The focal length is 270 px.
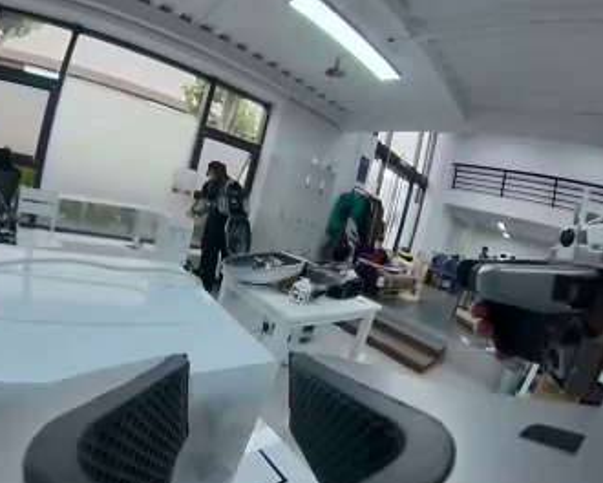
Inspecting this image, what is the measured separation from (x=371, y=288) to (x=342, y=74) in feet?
9.63

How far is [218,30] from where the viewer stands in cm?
239.4

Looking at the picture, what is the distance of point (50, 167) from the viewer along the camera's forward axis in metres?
2.02

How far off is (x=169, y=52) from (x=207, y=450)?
3487 millimetres

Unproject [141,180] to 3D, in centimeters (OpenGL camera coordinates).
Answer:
(-183.6, 70.8, -278.1)

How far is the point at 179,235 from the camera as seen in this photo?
2.62 m

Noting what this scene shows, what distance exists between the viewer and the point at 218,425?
247 millimetres

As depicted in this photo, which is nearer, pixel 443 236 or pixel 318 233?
pixel 318 233

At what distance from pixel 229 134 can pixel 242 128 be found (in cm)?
21.7

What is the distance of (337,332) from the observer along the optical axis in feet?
10.52

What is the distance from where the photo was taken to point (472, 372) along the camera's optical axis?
287.0 centimetres

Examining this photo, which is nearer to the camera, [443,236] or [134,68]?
[134,68]

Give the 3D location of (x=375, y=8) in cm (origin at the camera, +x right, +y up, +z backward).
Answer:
(62.2, 165.1, -163.8)

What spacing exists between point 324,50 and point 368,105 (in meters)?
1.42

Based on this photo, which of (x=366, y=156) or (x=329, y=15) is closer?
(x=329, y=15)

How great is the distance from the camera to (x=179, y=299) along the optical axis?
348 millimetres

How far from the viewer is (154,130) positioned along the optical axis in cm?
271.4
